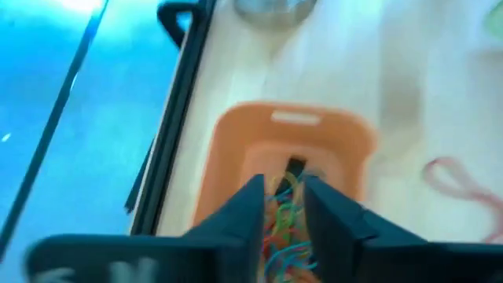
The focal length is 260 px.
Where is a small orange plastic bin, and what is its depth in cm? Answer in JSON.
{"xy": [266, 132], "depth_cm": 28.3}
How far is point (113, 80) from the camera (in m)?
1.403
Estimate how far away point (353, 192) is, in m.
0.243
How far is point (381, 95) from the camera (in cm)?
30.2
